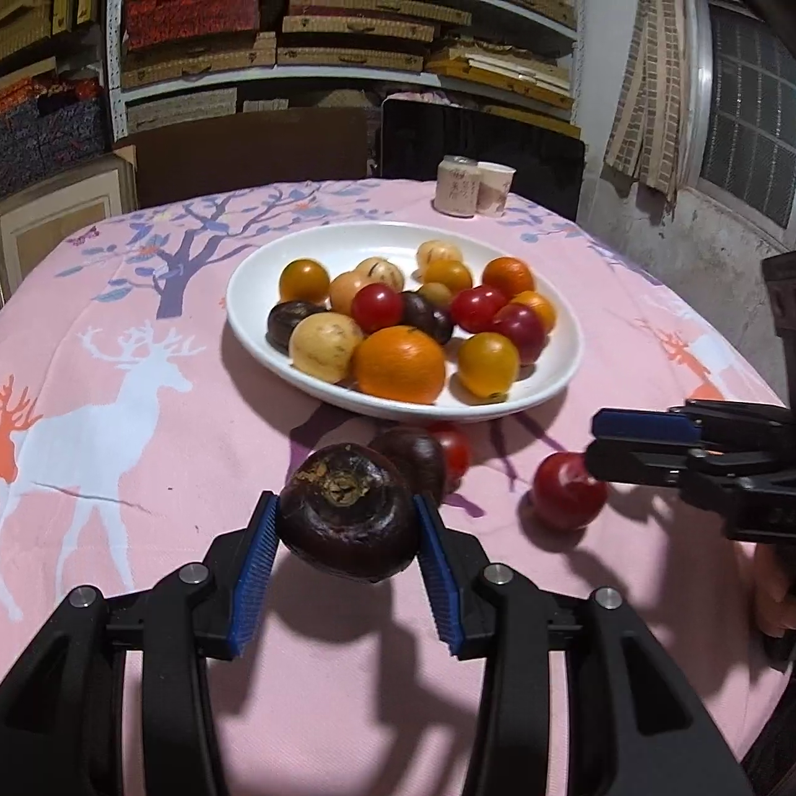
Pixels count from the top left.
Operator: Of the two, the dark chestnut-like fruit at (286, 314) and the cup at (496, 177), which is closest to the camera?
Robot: dark chestnut-like fruit
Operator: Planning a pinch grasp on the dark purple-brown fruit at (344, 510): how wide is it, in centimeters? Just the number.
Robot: 4.4
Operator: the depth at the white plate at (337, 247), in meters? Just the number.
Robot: 0.332
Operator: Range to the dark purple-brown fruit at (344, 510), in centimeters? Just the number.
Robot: 10.6
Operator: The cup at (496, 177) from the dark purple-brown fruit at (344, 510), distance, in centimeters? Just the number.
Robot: 58.2
